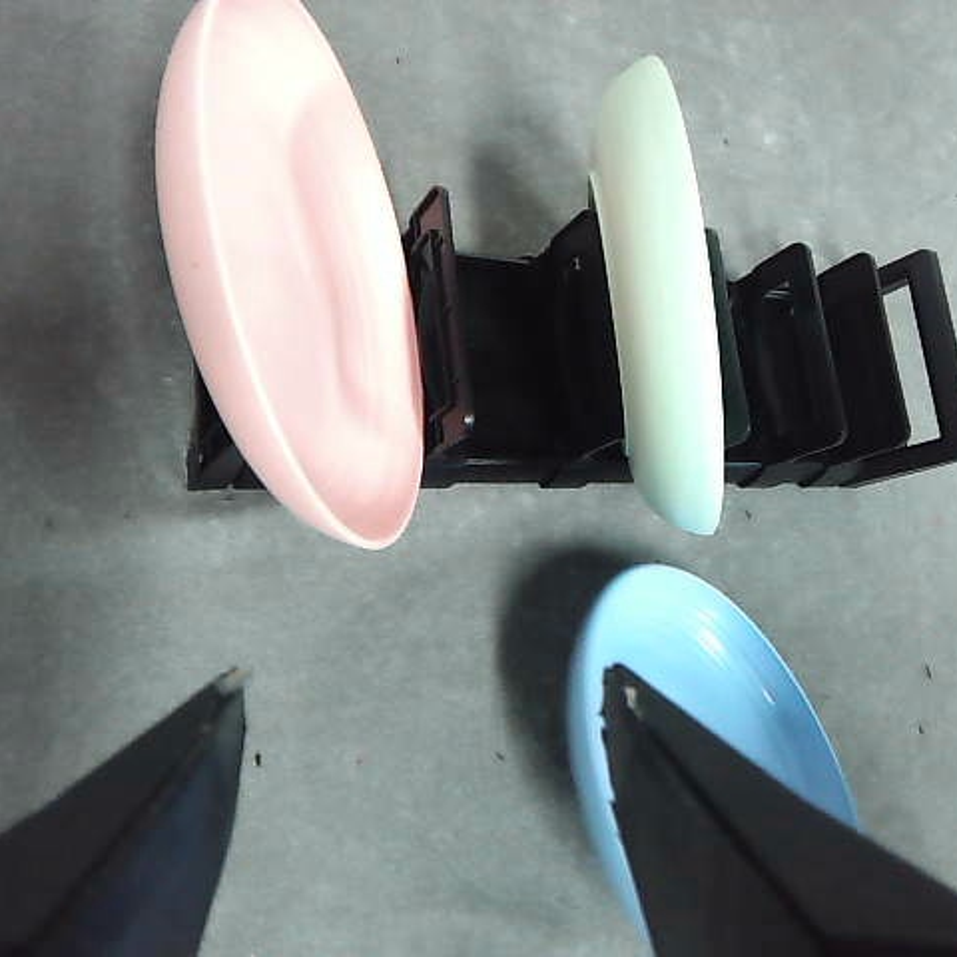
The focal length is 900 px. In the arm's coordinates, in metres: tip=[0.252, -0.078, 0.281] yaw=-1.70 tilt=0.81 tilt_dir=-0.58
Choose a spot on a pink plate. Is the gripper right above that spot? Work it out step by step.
Pink plate: pixel (276, 208)
Where the gripper would land: (151, 775)
Offset right in the image ~ 0.013 m
Offset up in the image ~ 0.201 m
Image right, in the arm's axes = (cos(yaw), sin(yaw)) = (cos(-1.70), sin(-1.70)) = (-0.129, -0.992)
Image up, in the arm's axes = (-sin(yaw), cos(yaw)) = (0.992, -0.129)
Move = offset right * image right + offset up * image up = 0.013 * (-0.129, -0.992) + 0.201 * (0.992, -0.129) = (0.198, -0.039) m
New position = tip + move = (0.252, -0.078) + (0.198, -0.039) = (0.450, -0.117) m
Length of the move = sqrt(0.198**2 + (-0.039)**2) = 0.202 m
Lined up (within 0.02 m)? 0.202 >= 0.02, so no
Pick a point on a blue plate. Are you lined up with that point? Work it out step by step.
Blue plate: pixel (660, 623)
Where the gripper would land: (151, 775)
Offset right in the image ~ 0.237 m
Offset up in the image ~ 0.073 m
Image right, in the arm's axes = (cos(yaw), sin(yaw)) = (cos(-1.70), sin(-1.70)) = (-0.129, -0.992)
Image up, in the arm's axes = (-sin(yaw), cos(yaw)) = (0.992, -0.129)
Move = offset right * image right + offset up * image up = 0.237 * (-0.129, -0.992) + 0.073 * (0.992, -0.129) = (0.042, -0.245) m
New position = tip + move = (0.252, -0.078) + (0.042, -0.245) = (0.294, -0.323) m
Length of the move = sqrt(0.042**2 + (-0.245)**2) = 0.249 m
Lined up (within 0.02 m)? 0.249 >= 0.02, so no
